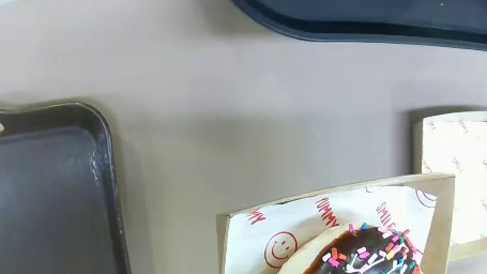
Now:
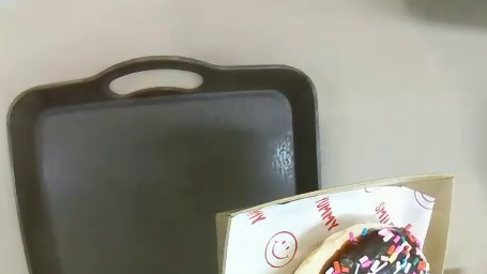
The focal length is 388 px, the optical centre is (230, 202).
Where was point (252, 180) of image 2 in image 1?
[63, 223]
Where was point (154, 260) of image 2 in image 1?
out of view
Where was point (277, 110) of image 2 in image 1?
[82, 148]
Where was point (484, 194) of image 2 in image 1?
hidden
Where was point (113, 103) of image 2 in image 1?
out of view
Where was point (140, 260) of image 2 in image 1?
out of view
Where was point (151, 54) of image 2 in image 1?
out of view
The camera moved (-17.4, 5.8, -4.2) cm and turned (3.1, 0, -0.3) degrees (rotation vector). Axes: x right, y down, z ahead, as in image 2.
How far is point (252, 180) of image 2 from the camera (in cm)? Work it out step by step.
Match in image 1: (63, 223)
Lens distortion: too large to triangulate
Depth ≈ 37.4 cm
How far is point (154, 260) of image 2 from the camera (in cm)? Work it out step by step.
Match in image 1: out of view, so can't triangulate
Depth ≈ 37.9 cm
